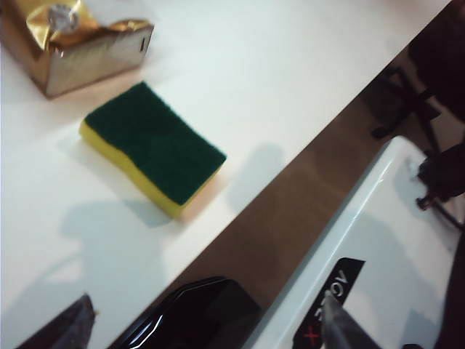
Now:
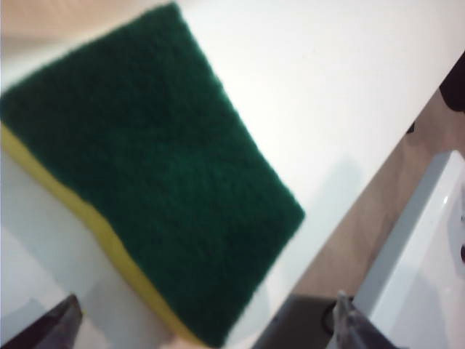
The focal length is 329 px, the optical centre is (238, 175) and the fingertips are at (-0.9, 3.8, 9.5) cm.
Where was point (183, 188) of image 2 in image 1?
[159, 147]
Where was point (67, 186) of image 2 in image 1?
[110, 141]
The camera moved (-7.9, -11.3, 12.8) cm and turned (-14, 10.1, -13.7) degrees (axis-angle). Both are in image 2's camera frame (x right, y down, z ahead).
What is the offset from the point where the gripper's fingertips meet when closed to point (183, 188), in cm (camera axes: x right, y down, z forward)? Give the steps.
Same point in image 1: (159, 147)
Lens distortion: small
Without the rotation = (159, 147) rotated by (14, -10.1, 13.7) degrees = (108, 30)
Parallax in y = 30 - 188 = -158 px
Pixels from centre = 30 - 175 = -145 px
Depth = (focal length * move down - pixels from centre * move ahead) / parallax = (329 * (-11.3) - (-145) * 12.8) / (-158) = (-3717.7 - (-1856)) / (-158) = -1861.7 / (-158) = 11.8 cm
Right of the camera = (x - centre x) * depth / focal length = (183 - 238) * 11.8 / 329 = -2.0 cm
Down from the camera = (y - centre y) * depth / focal length = (188 - 175) * 11.8 / 329 = 0.5 cm
Offset = (right, down, depth) - fingertips = (-2.0, 0.5, 11.8) - (-0.9, 3.8, 9.5) = (-1.1, -3.3, 2.3) cm
If I closed now, would that point be between the fingertips? no
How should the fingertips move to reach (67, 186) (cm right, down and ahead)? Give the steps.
Same point in image 1: (110, 141)
Lens distortion: small
Without the rotation = (110, 141) rotated by (14, -10.1, 13.7) degrees = (50, 6)
Parallax in y = 6 - 186 = -180 px
Pixels from centre = 6 - 175 = -169 px
Depth = (focal length * move down - pixels from centre * move ahead) / parallax = (329 * (-11.3) - (-169) * 12.8) / (-180) = (-3717.7 - (-2163.2)) / (-180) = -1554.5 / (-180) = 8.6 cm
Right of the camera = (x - centre x) * depth / focal length = (67 - 238) * 8.6 / 329 = -4.5 cm
Down from the camera = (y - centre y) * depth / focal length = (186 - 175) * 8.6 / 329 = 0.3 cm
Offset = (right, down, depth) - fingertips = (-4.5, 0.3, 8.6) - (-0.9, 3.8, 9.5) = (-3.6, -3.5, -0.9) cm
If I closed now, would that point be between the fingertips? no
